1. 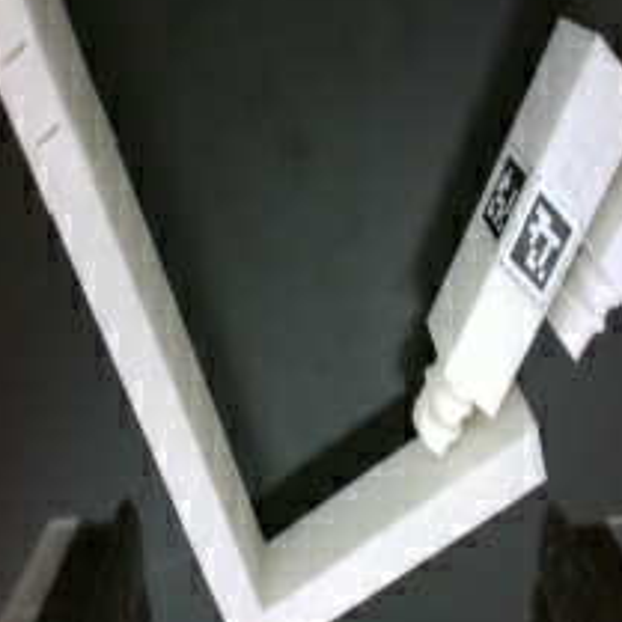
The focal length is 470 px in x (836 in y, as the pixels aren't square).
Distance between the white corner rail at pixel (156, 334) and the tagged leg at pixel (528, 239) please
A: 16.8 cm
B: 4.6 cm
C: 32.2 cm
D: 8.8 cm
A

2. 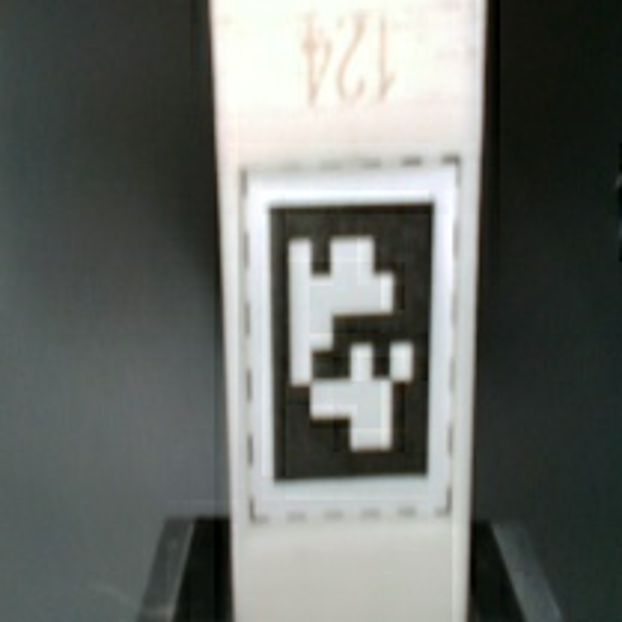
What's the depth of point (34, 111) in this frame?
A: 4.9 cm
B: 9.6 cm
B

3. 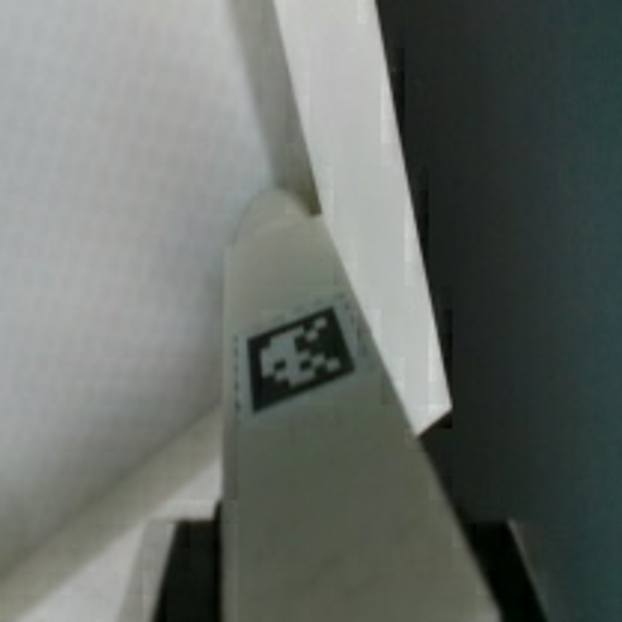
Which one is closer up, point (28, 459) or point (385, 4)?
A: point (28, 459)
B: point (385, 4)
B

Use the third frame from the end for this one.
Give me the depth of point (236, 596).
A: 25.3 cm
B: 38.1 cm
A

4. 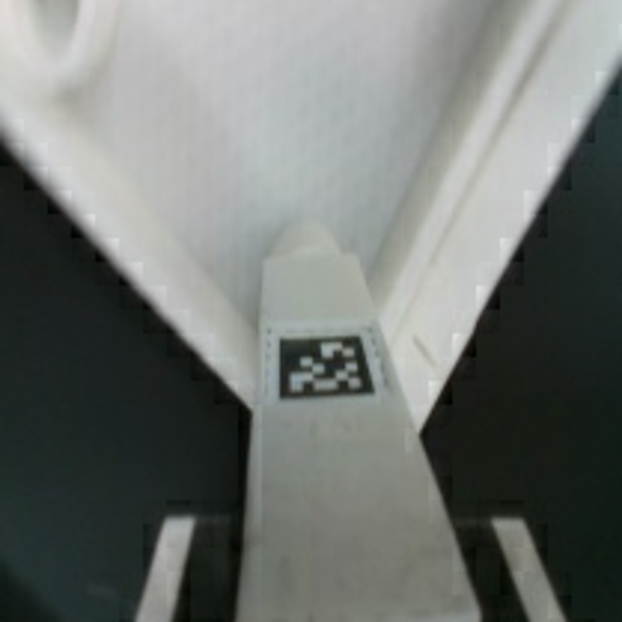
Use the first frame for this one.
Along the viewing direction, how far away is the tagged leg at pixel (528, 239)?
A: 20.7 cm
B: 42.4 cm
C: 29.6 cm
A

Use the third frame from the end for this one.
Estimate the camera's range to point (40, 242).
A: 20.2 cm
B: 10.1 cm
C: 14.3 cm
B

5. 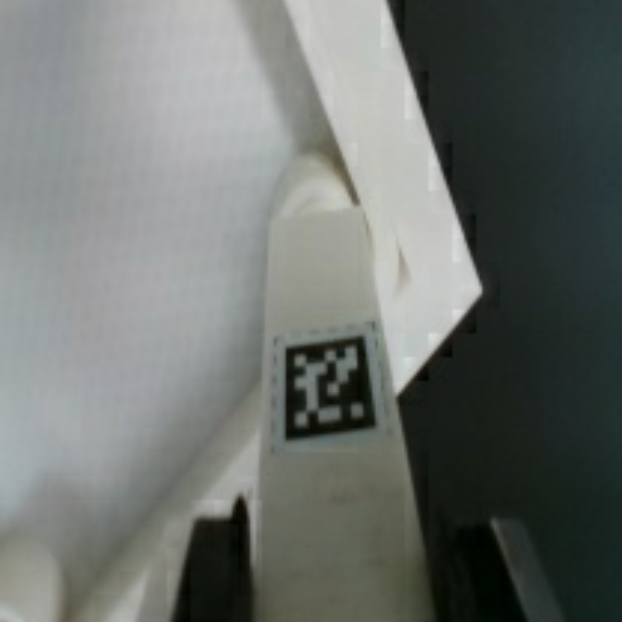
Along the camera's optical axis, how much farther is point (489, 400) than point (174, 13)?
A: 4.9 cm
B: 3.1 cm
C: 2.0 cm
A

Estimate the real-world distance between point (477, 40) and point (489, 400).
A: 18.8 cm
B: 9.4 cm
B

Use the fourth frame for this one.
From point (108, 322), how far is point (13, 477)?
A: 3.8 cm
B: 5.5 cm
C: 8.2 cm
B

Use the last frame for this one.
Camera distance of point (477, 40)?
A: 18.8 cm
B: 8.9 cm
A

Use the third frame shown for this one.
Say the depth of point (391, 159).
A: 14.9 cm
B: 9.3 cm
A

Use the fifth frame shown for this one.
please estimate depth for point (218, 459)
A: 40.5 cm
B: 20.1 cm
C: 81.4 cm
B

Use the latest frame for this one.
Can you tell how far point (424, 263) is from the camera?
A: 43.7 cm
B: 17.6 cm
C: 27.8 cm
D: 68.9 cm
B

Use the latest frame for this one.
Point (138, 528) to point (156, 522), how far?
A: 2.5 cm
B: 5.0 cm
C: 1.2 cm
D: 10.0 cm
C

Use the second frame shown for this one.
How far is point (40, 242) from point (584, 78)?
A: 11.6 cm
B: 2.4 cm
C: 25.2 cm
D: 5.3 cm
A

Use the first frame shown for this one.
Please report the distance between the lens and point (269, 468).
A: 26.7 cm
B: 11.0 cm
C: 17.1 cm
A

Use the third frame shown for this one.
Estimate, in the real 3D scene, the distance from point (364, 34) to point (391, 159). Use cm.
2.3 cm

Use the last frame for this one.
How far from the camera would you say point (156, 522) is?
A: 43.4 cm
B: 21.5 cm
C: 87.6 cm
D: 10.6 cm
B

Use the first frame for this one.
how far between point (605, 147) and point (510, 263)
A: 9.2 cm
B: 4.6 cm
B

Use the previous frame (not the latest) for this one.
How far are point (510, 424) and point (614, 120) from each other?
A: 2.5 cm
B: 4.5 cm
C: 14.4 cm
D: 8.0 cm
D

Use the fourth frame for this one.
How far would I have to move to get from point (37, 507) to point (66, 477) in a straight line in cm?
1.5 cm

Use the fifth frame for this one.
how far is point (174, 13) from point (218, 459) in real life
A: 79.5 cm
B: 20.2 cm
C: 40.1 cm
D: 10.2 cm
D

